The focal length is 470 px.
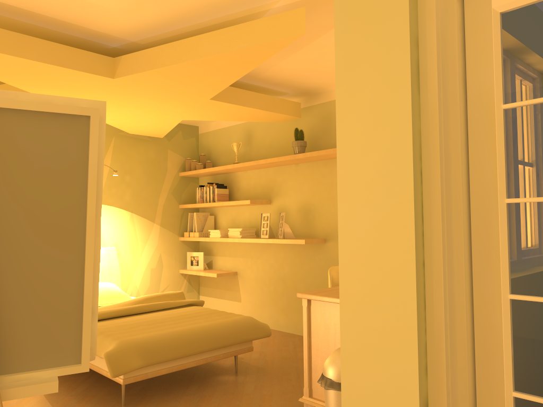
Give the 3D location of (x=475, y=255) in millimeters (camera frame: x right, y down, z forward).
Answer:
(734, 186, 1693)

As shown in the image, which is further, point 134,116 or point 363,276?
point 134,116

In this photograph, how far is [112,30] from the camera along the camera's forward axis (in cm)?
307

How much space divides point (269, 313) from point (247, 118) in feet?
6.85

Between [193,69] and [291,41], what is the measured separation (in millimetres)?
777

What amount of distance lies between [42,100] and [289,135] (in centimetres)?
388

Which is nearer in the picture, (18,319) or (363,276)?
(18,319)

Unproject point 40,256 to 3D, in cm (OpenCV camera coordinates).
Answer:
(-58, 13, 117)

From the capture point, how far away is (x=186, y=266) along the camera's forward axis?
587 cm

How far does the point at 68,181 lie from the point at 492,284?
141 centimetres

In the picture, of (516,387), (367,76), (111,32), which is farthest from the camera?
(111,32)

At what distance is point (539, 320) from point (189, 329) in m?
2.20

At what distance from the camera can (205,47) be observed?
2.89 metres

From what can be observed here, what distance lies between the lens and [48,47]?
9.79 ft

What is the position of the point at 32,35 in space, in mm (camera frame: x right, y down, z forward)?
(-1595, -1121, 3132)

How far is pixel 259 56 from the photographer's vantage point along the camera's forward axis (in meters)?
2.89

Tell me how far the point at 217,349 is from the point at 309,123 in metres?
2.43

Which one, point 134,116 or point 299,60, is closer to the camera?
point 299,60

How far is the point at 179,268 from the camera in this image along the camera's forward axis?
228 inches

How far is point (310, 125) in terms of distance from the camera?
4.70m

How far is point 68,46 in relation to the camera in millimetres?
3074

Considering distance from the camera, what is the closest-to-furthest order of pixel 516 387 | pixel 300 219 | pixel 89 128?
pixel 89 128, pixel 516 387, pixel 300 219

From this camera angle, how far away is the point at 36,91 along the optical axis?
359cm
